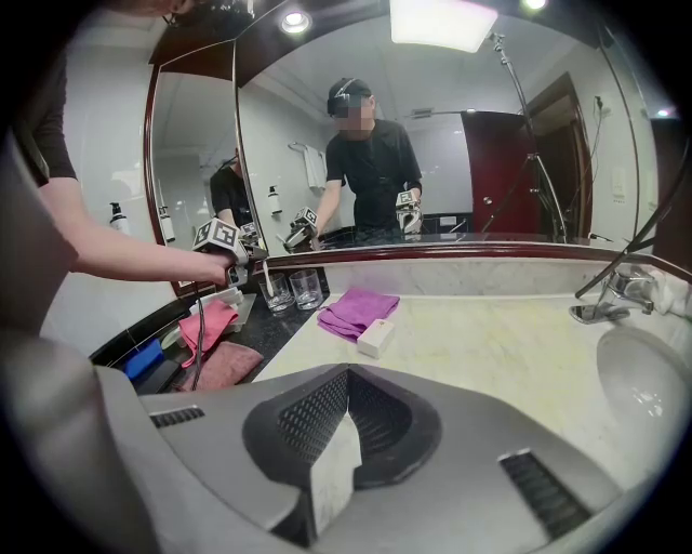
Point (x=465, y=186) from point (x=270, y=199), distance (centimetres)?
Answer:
227.5 cm
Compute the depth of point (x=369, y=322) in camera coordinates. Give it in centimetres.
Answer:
30.6 cm
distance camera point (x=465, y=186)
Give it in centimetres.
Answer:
168.0 cm
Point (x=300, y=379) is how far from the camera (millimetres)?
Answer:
78 mm
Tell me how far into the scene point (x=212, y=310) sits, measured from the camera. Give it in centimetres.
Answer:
37.0 cm
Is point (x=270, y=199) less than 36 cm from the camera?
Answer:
Nope
